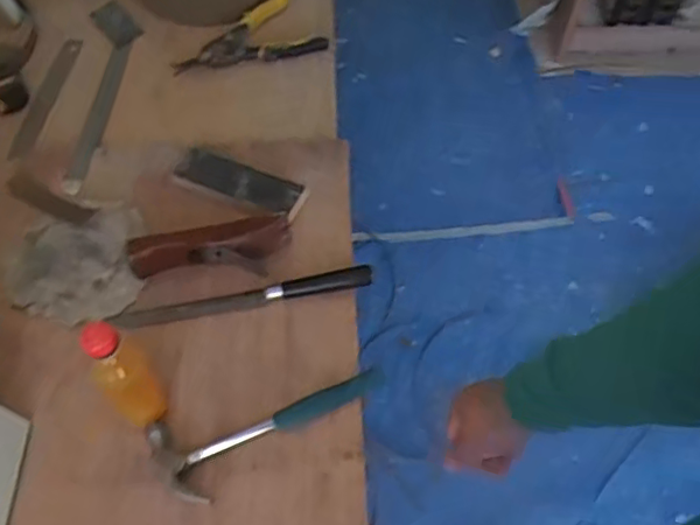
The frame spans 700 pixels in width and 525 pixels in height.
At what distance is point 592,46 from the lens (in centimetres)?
179.4

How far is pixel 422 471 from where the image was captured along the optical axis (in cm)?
130.1

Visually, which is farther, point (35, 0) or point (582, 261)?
point (582, 261)

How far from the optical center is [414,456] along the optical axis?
4.312 feet

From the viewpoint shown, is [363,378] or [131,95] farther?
[131,95]

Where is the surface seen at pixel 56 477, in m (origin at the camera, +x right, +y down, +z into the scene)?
(-0.296, 0.217, 0.686)

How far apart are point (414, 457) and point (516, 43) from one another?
1095 millimetres

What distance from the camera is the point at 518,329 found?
1.420 metres

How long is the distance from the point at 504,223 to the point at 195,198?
894 mm

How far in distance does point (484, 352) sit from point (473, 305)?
5.32 inches

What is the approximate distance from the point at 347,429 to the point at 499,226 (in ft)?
3.200

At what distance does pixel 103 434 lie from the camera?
0.701 meters

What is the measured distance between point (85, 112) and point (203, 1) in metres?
0.329

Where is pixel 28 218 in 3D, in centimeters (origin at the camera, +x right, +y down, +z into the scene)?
(-41.7, -5.7, 88.2)

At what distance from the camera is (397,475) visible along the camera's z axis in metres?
1.301

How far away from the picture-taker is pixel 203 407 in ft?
2.521

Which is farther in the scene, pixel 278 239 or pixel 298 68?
pixel 298 68

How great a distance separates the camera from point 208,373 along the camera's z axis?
2.546 feet

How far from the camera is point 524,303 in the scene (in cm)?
151.9

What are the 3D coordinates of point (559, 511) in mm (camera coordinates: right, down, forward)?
(383, 455, 1243)

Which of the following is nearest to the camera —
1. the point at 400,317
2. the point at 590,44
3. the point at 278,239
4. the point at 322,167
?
the point at 278,239

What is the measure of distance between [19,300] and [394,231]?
3.109ft

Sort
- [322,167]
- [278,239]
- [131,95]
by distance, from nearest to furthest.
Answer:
[278,239]
[322,167]
[131,95]
